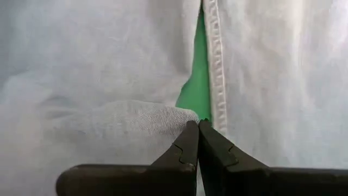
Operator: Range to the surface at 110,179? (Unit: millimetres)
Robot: 36 millimetres
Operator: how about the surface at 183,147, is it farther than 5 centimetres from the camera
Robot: yep
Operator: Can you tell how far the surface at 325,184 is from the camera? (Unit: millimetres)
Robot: 34 millimetres
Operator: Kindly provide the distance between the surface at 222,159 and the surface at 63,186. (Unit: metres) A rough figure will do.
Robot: 0.05 metres
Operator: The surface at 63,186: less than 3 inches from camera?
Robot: yep
